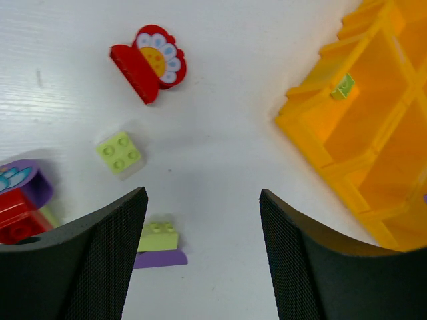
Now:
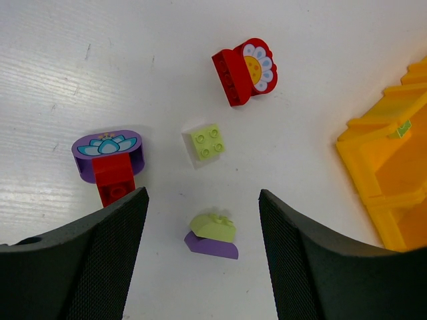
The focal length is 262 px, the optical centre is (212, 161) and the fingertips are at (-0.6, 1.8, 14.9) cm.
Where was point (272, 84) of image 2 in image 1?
[182, 72]
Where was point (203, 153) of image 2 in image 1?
[116, 164]
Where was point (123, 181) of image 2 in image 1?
[22, 219]
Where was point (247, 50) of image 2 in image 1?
[141, 41]
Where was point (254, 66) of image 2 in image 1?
[155, 57]
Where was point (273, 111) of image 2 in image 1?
[197, 99]
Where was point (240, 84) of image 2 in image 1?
[143, 81]
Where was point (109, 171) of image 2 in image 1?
out of view
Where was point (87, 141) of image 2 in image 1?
out of view
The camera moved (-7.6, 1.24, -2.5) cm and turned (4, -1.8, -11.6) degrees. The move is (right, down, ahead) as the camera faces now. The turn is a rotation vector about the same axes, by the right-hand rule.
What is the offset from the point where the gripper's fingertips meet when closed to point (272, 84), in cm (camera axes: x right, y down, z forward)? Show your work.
In image 1: (182, 72)
Lens distortion: small
Corrected for the turn = (182, 72) rotated by (-4, 1.8, 11.6) degrees = (207, 89)
Parallax in x = 207 - 272 = -65 px
Pixels from centre = 207 - 212 = -5 px
Depth = (focal length · move right - pixels from centre · move ahead) / parallax = (262 · (-7.6) - (-5) · (-2.5)) / (-65) = (-1991.2 - 12.5) / (-65) = -2003.7 / (-65) = 30.8 cm
Right of the camera ≈ 7.1 cm
Down from the camera ≈ -9.2 cm
From the fingertips = (right, down, depth) - fingertips = (7.1, -9.2, 30.8) - (-0.6, 1.8, 14.9) = (7.7, -11.0, 15.9) cm
Between the fingers? no
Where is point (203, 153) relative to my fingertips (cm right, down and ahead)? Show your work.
In image 1: (116, 164)
Lens distortion: small
Corrected for the turn = (116, 164) rotated by (-4, 1.8, 11.6) degrees = (125, 164)
Parallax in x = 125 - 203 = -78 px
Pixels from centre = 125 - 212 = -87 px
Depth = (focal length · move right - pixels from centre · move ahead) / parallax = (262 · (-7.6) - (-87) · (-2.5)) / (-78) = (-1991.2 - 217.5) / (-78) = -2208.7 / (-78) = 28.3 cm
Right of the camera = (x - centre x) · depth / focal length = (203 - 212) · 28.3 / 262 = -1.0 cm
Down from the camera = (y - centre y) · depth / focal length = (153 - 161) · 28.3 / 262 = -0.9 cm
From the fingertips = (right, down, depth) - fingertips = (-1.0, -0.9, 28.3) - (-0.6, 1.8, 14.9) = (-0.4, -2.7, 13.4) cm
Between the fingers? no
